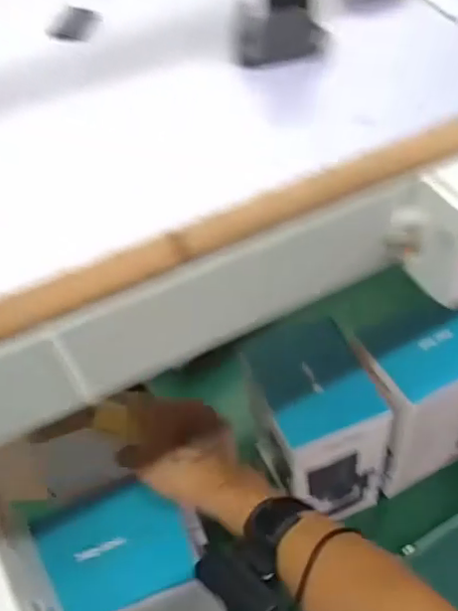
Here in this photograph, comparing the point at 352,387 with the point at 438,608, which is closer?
the point at 438,608

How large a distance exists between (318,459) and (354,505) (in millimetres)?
183

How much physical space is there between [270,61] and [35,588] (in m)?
0.393

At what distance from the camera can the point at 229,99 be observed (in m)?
0.261

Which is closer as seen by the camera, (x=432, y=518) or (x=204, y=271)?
(x=204, y=271)

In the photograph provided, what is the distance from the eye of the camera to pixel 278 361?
2.077ft

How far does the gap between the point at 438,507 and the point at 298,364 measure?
411 millimetres

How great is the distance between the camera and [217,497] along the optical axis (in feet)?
1.481

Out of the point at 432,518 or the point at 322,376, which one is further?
the point at 432,518

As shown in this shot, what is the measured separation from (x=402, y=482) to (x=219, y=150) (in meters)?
0.607

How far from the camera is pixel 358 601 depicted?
1.186 feet

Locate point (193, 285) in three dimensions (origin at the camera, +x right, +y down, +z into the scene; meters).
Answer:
(-0.011, -0.006, 0.210)

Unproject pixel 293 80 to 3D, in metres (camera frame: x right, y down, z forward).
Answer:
(0.028, -0.089, 0.260)

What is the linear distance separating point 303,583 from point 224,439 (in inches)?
6.16

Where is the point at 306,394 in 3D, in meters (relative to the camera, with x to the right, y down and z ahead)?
(0.081, 0.094, 0.608)

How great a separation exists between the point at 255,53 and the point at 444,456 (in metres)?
0.628

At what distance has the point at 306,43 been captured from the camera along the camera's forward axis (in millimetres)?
263

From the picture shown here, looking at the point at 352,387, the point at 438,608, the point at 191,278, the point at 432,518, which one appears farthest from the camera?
the point at 432,518

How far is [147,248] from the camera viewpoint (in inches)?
7.72

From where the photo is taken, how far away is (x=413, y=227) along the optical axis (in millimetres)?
238

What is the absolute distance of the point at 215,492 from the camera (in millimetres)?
455

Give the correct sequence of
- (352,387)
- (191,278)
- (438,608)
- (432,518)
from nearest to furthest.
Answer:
(191,278), (438,608), (352,387), (432,518)

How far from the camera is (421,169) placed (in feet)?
0.754
